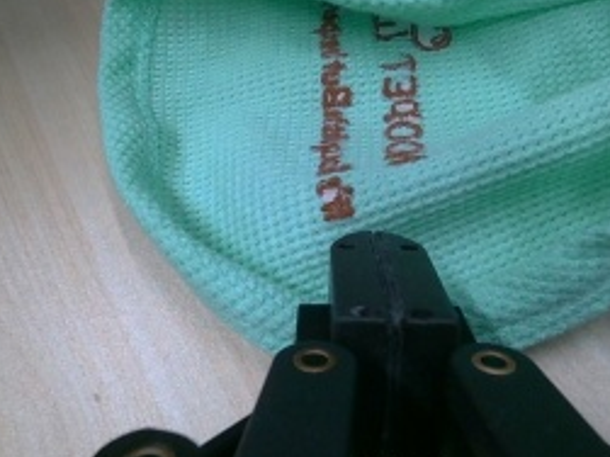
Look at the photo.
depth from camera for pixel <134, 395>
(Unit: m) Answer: Around 0.116 m.
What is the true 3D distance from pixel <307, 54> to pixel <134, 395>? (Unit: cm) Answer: 9.7 cm or so.
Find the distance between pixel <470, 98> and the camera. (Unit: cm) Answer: Maybe 13.6 cm.
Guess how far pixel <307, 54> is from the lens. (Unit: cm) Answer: That's 14.6 cm.
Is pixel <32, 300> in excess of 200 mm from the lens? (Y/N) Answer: N
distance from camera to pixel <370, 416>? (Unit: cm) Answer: Estimated at 7.5 cm.
